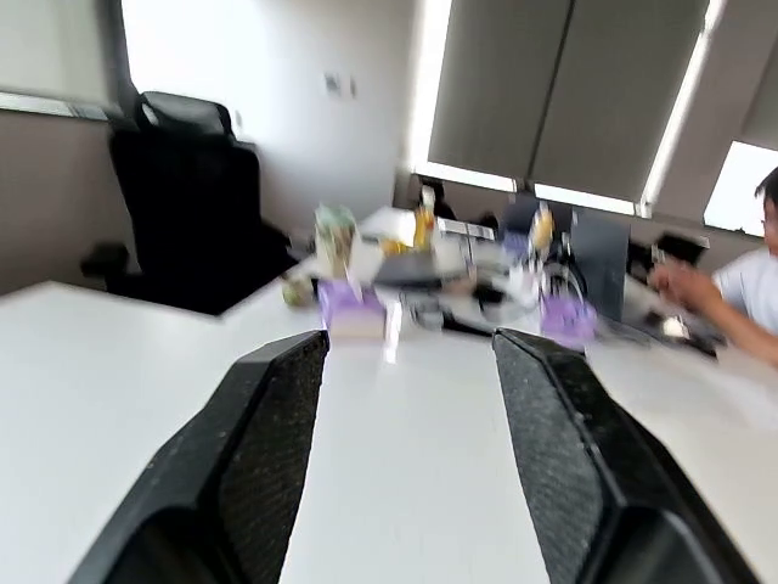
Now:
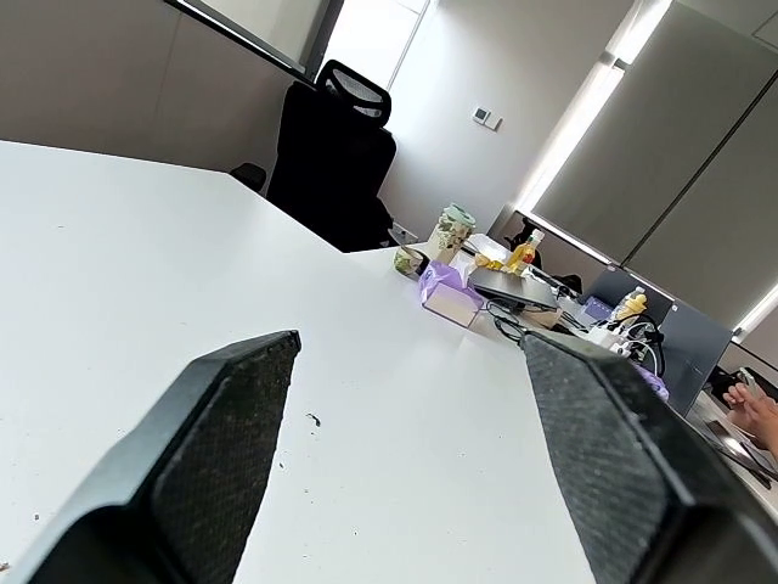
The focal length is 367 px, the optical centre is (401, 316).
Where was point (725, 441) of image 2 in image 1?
[663, 327]
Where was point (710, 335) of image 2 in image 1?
[614, 236]
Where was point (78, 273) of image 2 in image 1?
out of view
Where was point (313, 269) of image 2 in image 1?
[178, 366]
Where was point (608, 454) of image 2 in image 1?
on the gripper
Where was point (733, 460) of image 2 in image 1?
[676, 340]
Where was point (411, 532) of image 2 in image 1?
out of view
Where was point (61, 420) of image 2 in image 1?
out of view
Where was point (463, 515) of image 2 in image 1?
out of view
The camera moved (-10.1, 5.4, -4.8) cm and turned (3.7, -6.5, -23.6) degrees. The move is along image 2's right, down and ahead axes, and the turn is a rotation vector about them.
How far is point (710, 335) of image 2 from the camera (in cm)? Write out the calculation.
Match in image 1: (614, 236)
Lens distortion: small
Without the rotation = (614, 236) rotated by (-3.7, 6.5, 23.6) degrees = (683, 362)
Shift in x = 683 - 710 = -27 px
Pixels from centre = 683 - 401 = 282 px
Depth = (focal length × move right - pixels from centre × move ahead) / shift = (367 × (-10.1) - 282 × (-4.8)) / (-27) = (-3706.7 - (-1353.6)) / (-27) = -2353.1 / (-27) = 87.2 cm
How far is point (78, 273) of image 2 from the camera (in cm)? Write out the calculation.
Match in image 1: out of view, so can't triangulate
Depth by eye ≈ 29.6 cm
